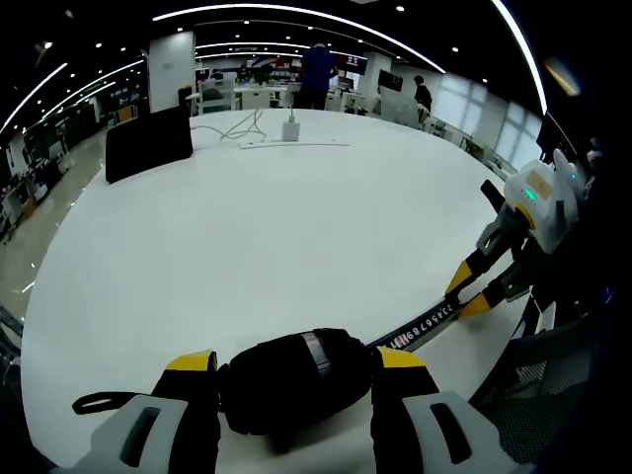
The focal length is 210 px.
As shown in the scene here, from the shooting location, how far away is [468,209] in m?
0.391

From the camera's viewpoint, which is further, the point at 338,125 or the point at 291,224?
the point at 338,125

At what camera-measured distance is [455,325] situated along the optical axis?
0.599ft

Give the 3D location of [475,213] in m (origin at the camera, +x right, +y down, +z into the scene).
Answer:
(0.411, -0.087, 0.385)

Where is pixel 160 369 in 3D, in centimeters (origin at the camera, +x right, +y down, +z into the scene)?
(-12.1, 10.0, 12.2)

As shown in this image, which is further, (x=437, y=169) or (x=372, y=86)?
(x=372, y=86)

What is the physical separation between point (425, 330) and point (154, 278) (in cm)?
27.9

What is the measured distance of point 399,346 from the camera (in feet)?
0.510

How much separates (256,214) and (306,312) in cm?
15.0

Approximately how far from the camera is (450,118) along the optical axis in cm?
348.6

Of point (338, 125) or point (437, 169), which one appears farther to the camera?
point (338, 125)

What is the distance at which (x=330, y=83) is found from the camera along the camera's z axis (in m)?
2.748

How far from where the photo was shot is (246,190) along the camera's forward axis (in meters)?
0.311

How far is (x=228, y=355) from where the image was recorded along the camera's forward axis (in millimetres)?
146

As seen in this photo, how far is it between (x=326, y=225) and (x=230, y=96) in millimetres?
2884

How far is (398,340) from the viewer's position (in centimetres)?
16.0

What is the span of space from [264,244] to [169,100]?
5.977m

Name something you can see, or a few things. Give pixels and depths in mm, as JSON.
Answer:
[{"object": "black tape measure case", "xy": [297, 379], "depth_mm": 70}]
